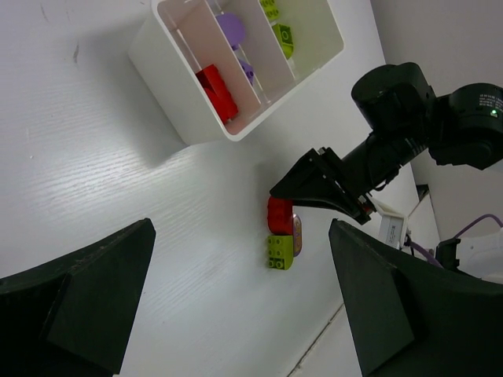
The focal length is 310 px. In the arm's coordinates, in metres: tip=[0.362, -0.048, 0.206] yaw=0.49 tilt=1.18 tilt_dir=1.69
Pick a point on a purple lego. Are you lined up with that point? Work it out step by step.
Purple lego: pixel (231, 25)
Going straight down, the gripper lands at: (111, 235)
Offset right in the picture ~ 0.113 m
Offset up in the picture ~ 0.261 m
Picture right, in the arm's axes = (cos(yaw), sin(yaw)) = (cos(0.49), sin(0.49)) = (0.882, 0.471)
Picture up, in the arm's axes = (-sin(yaw), cos(yaw)) = (-0.471, 0.882)
Move = offset right * picture right + offset up * picture up = 0.113 * (0.882, 0.471) + 0.261 * (-0.471, 0.882) = (-0.023, 0.283) m
New position = tip + move = (0.362, -0.048) + (-0.023, 0.283) = (0.339, 0.235) m
Distance to move = sqrt((-0.023)**2 + 0.283**2) = 0.284 m
Lined up (within 0.02 m)? 0.284 >= 0.02, so no
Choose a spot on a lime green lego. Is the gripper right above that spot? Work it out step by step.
Lime green lego: pixel (280, 245)
Going straight down, the gripper lands at: (111, 235)
Offset right in the picture ~ 0.221 m
Offset up in the picture ~ -0.013 m
Picture right, in the arm's axes = (cos(yaw), sin(yaw)) = (cos(0.49), sin(0.49)) = (0.882, 0.471)
Picture up, in the arm's axes = (-sin(yaw), cos(yaw)) = (-0.471, 0.882)
Move = offset right * picture right + offset up * picture up = 0.221 * (0.882, 0.471) + (-0.013) * (-0.471, 0.882) = (0.201, 0.093) m
New position = tip + move = (0.362, -0.048) + (0.201, 0.093) = (0.563, 0.045) m
Distance to move = sqrt(0.201**2 + 0.093**2) = 0.221 m
Lined up (within 0.02 m)? 0.221 >= 0.02, so no
